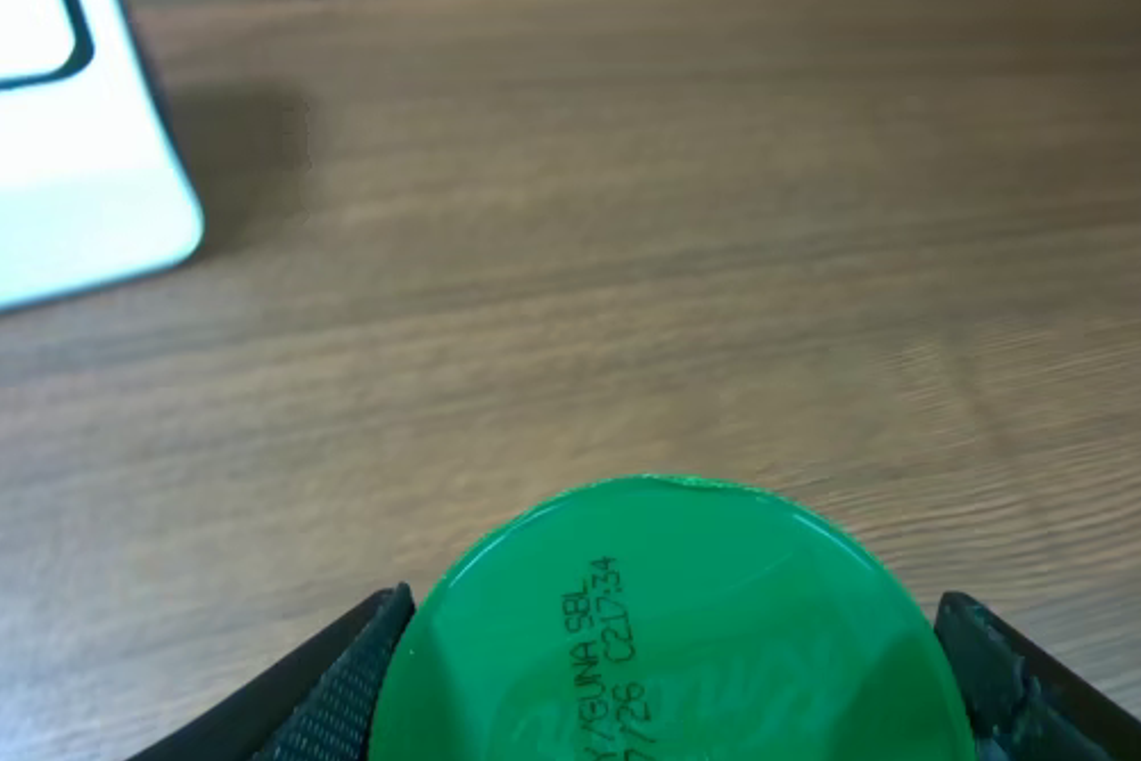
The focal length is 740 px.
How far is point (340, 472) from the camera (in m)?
0.23
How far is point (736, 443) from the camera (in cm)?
24.7
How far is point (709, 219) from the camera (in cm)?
31.3
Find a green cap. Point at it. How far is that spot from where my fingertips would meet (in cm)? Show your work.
Where the fingertips would meet: pixel (674, 629), depth ≈ 9.5 cm
Green cap: pixel (666, 629), depth ≈ 8.3 cm
Forward = object depth − fingertip depth = 8.3 − 9.5 = -1.2 cm
Right of the fingertips ≈ -0.1 cm
Down from the fingertips ≈ -0.4 cm
Total distance = √(forward² + right² + down²) = √((-1.2)² + (-0.1)² + (-0.4)²) = 1.3 cm
